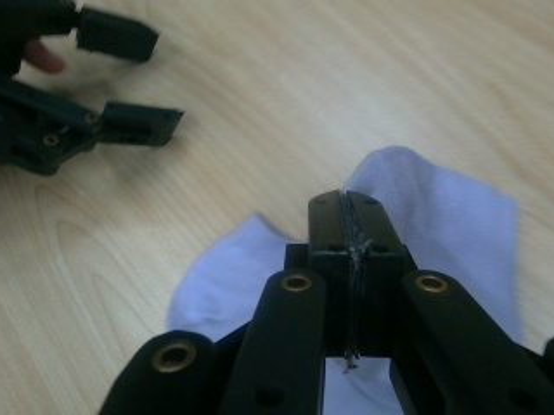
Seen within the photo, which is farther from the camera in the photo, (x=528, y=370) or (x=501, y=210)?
(x=501, y=210)

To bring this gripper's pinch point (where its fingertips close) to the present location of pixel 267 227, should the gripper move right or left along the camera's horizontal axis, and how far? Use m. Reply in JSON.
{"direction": "left", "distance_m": 0.021}

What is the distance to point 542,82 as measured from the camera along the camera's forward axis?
0.19 meters

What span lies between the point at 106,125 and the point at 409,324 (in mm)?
167

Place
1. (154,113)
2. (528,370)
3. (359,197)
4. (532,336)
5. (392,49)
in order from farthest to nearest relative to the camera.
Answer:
(392,49) > (154,113) > (532,336) > (359,197) > (528,370)

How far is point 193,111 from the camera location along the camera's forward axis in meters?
0.23

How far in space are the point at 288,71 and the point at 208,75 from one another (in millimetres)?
49

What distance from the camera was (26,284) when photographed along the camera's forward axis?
0.21m

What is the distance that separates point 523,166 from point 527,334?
0.268 feet

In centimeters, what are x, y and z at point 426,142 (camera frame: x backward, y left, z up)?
(-19.4, -8.0, 3.4)

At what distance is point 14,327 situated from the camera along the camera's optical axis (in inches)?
7.89

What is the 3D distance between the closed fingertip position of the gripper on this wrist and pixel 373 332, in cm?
3.9

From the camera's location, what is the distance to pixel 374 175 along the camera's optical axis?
17.5cm

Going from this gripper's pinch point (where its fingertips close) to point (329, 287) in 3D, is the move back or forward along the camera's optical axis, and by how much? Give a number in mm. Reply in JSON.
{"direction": "back", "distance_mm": 33}

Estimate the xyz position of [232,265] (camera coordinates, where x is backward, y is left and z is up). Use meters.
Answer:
(-0.188, 0.021, -0.029)

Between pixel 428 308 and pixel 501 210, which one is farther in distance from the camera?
pixel 501 210

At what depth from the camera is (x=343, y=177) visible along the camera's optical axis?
196 mm

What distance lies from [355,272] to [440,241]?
113 mm

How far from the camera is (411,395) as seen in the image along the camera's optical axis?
68 millimetres

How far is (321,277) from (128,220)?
0.531 ft

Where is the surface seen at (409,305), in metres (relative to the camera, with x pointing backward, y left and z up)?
(-0.067, -0.024, -0.018)

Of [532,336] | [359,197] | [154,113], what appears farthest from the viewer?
[154,113]

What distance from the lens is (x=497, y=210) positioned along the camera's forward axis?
17.4 cm

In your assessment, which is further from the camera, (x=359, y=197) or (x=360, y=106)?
(x=360, y=106)

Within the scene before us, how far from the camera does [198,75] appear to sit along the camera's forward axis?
233mm

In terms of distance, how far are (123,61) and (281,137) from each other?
0.12 m

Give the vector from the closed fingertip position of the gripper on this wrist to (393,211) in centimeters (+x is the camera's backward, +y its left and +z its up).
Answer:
(-5.8, -3.7, 0.4)
